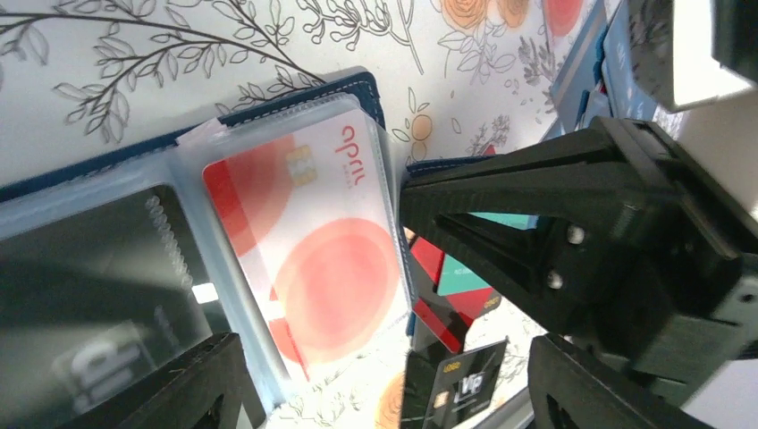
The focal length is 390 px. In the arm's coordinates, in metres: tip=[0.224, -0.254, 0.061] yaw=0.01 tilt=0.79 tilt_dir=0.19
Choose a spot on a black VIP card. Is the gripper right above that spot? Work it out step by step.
Black VIP card: at (449, 392)
Going straight down, the gripper lands at: (295, 293)
Gap right in the image ≈ 0.104 m
Gap up in the image ≈ -0.114 m
Image right, in the arm's axes = (cos(yaw), sin(yaw)) = (cos(0.01), sin(0.01)) = (1.000, 0.010)
Image up, in the arm's axes = (-sin(yaw), cos(yaw)) = (-0.010, 1.000)
Move = gap right × image right + gap up × image up = 0.104 × (1.000, 0.010) + (-0.114) × (-0.010, 1.000) = (0.105, -0.113) m
Target = tip + move = (0.224, -0.254) + (0.105, -0.113) = (0.329, -0.367) m
Distance to move = √(0.105² + (-0.113)²) = 0.154 m
Lined up (within 0.02 m)? 0.154 ≥ 0.02, so no
